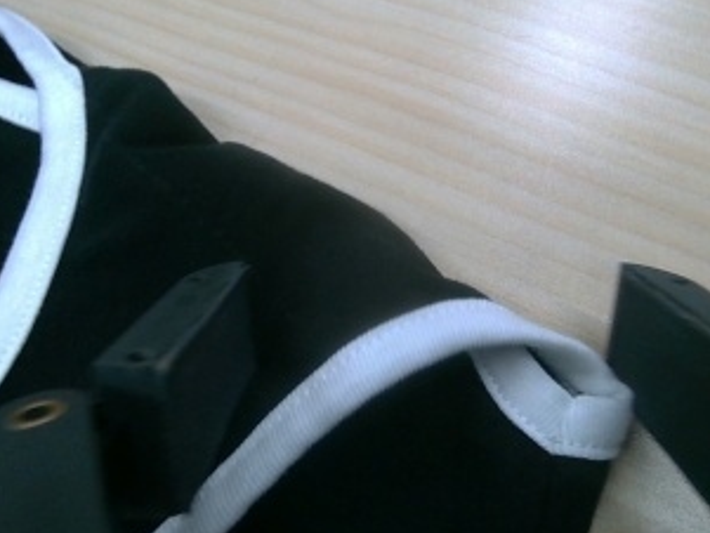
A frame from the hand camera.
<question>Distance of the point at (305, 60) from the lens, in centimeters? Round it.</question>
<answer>16</answer>
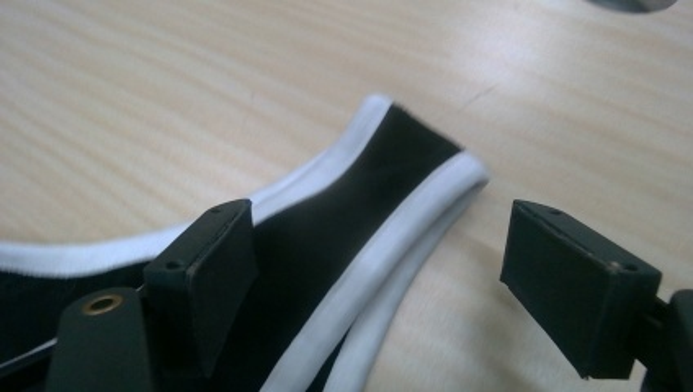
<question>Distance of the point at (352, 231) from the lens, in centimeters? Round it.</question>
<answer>10</answer>
